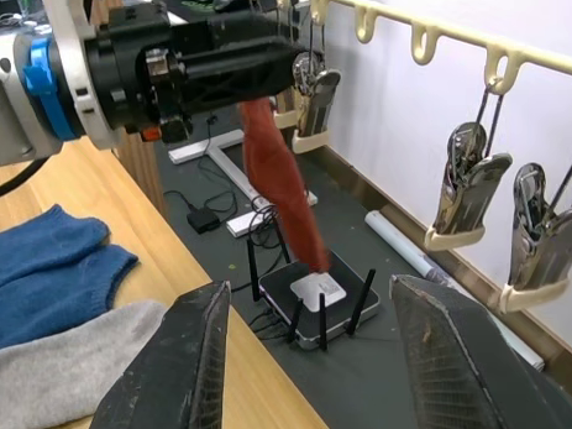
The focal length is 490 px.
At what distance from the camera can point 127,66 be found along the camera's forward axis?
0.775 ft

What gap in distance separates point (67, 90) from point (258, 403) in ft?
0.841

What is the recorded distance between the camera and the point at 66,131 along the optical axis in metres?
0.256

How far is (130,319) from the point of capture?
1.358 feet

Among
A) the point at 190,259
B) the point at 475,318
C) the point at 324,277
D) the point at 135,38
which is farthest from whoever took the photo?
the point at 324,277

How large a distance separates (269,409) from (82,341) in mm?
170

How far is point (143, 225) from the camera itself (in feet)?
1.710

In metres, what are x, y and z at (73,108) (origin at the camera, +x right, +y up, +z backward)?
(-0.109, 0.054, -0.248)

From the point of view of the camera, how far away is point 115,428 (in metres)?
0.061

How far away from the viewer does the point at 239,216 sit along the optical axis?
1469 millimetres

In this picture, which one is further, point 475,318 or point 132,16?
point 132,16

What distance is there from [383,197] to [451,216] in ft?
3.950

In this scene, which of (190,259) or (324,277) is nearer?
(190,259)

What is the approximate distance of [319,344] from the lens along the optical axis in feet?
3.644

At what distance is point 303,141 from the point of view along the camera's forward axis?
301 mm

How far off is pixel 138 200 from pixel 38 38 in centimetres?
32.1

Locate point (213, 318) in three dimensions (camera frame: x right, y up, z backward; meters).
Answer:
(-0.012, -0.018, -0.082)

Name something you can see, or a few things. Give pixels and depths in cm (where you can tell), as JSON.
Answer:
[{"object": "small black box", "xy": [318, 299], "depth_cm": 117.6}, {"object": "rust-red sock", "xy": [282, 183]}]
